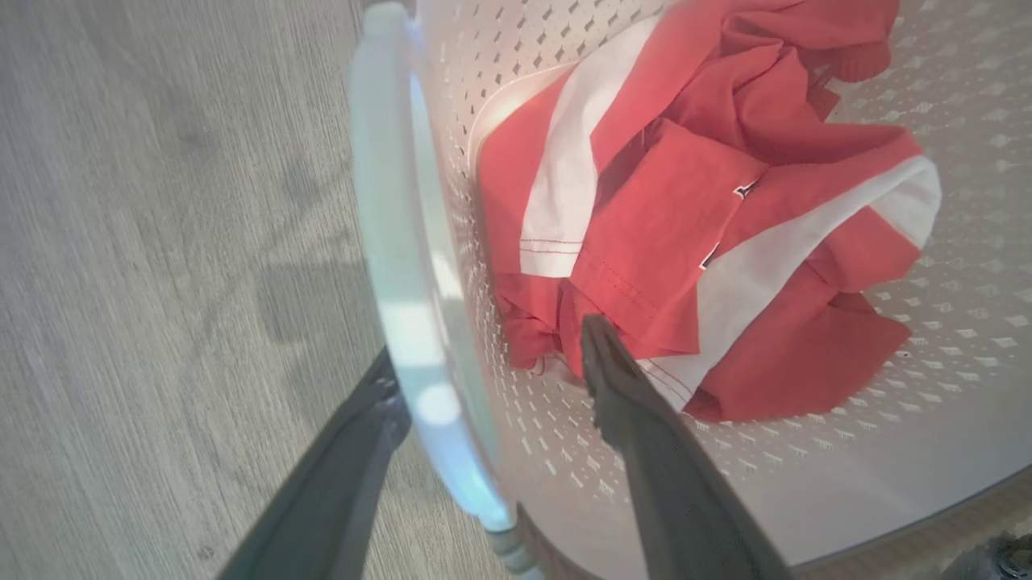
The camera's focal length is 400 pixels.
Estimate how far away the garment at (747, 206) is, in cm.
16.2
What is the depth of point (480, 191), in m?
0.206
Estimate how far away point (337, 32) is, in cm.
21.1
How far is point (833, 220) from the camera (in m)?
0.151
